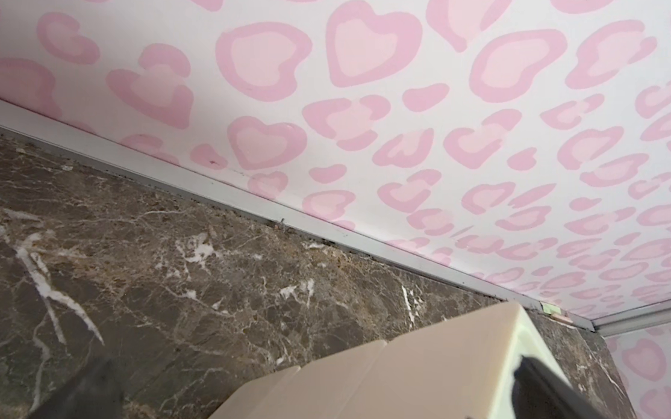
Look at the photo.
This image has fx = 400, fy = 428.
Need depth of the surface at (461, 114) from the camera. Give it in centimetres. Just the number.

35.3

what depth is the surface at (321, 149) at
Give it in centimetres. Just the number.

37.2

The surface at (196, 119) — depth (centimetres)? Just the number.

32.2

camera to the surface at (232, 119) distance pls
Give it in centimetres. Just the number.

32.7

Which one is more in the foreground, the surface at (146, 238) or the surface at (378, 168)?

surface at (146, 238)

